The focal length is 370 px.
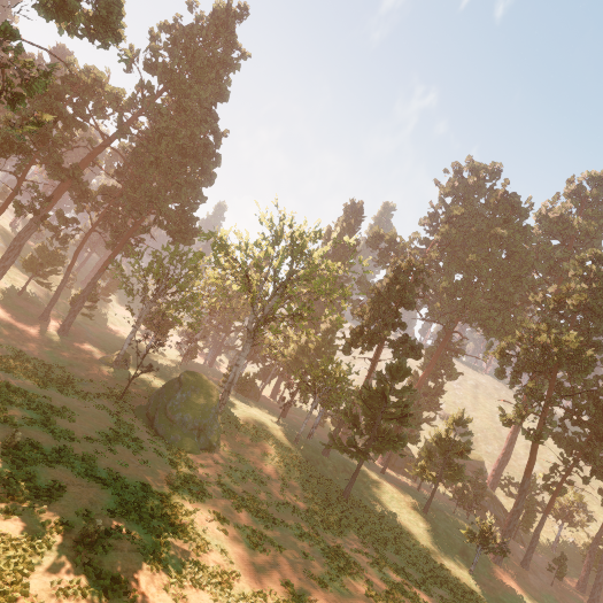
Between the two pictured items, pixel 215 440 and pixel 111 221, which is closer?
pixel 215 440

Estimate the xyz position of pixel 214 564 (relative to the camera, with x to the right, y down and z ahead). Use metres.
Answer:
(-3.96, 12.10, 16.83)

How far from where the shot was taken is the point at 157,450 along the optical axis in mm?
25251

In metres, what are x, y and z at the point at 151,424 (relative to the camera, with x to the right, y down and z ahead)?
(-12.08, 9.99, 30.14)

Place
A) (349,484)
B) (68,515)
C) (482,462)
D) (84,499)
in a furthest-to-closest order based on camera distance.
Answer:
1. (482,462)
2. (349,484)
3. (84,499)
4. (68,515)

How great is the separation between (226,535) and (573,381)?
4070cm

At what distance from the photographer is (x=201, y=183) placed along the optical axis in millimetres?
44905

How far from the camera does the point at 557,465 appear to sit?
4269 cm

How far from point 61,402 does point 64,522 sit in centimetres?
1243

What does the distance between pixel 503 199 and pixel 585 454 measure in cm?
4087

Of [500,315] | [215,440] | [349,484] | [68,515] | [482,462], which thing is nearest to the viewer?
[68,515]

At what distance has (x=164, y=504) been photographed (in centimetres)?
1912

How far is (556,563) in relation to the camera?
38.1 meters

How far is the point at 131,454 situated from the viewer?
74.4 ft

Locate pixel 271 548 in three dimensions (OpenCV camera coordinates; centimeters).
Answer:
(-167, 1432, 2108)

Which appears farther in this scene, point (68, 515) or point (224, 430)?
point (224, 430)

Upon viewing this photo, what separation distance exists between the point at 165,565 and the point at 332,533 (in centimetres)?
1611

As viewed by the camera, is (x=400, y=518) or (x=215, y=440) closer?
(x=215, y=440)

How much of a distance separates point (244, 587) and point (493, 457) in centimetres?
6967

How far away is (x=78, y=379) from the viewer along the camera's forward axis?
106 feet

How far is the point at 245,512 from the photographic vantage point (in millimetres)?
23753

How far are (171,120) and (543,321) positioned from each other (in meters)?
48.8

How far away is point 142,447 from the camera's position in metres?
24.3
